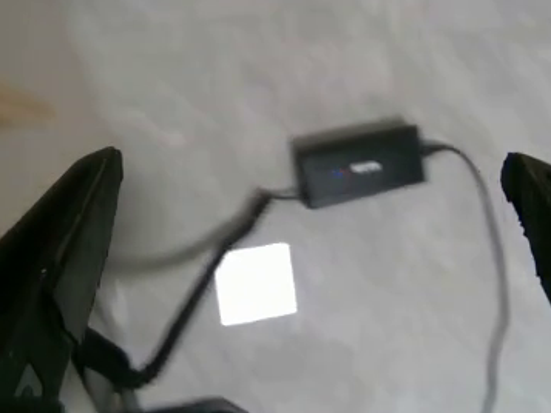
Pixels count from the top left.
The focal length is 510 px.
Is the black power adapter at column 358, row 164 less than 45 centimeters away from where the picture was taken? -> no
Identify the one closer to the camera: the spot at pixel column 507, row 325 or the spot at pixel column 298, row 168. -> spot at pixel column 298, row 168
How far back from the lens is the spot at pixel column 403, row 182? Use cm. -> 83.7
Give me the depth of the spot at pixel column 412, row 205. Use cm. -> 87.7
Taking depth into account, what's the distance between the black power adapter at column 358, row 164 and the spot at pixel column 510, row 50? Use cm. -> 35.6
